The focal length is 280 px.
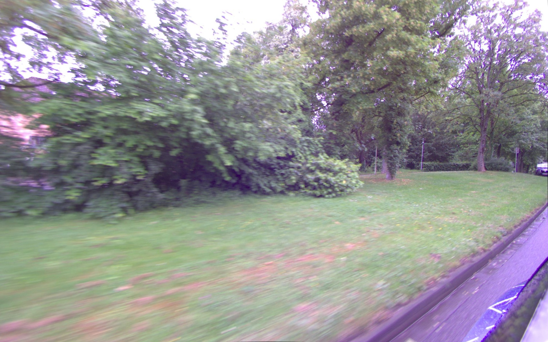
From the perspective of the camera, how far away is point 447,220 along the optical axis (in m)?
6.92

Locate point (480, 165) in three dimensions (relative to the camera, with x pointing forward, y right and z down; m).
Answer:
(26.84, 19.95, -0.22)

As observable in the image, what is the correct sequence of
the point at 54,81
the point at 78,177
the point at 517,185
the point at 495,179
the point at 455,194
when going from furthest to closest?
the point at 495,179 > the point at 517,185 > the point at 455,194 > the point at 54,81 > the point at 78,177

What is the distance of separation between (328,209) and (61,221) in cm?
617

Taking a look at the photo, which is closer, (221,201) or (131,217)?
(131,217)

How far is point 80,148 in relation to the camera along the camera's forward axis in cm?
583

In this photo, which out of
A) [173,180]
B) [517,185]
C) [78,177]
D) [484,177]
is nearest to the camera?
[78,177]

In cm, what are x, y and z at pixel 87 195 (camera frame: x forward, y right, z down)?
(645, -417, 62)

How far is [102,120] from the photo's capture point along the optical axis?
247 inches

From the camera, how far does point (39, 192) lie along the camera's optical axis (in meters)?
6.15

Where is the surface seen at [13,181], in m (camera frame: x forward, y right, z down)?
(5.77, -5.23, 0.27)

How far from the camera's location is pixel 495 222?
21.9 feet

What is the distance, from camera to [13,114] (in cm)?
600

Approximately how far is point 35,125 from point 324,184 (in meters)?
8.48

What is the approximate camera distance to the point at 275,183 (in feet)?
32.6

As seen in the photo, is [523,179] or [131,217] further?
[523,179]

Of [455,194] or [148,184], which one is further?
[455,194]

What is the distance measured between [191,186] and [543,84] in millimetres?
27557

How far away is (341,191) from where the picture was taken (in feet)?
33.5

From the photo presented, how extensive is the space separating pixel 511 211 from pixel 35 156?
1198 cm

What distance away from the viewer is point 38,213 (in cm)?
620

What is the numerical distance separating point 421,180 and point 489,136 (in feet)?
64.6

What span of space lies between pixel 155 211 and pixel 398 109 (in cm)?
1457
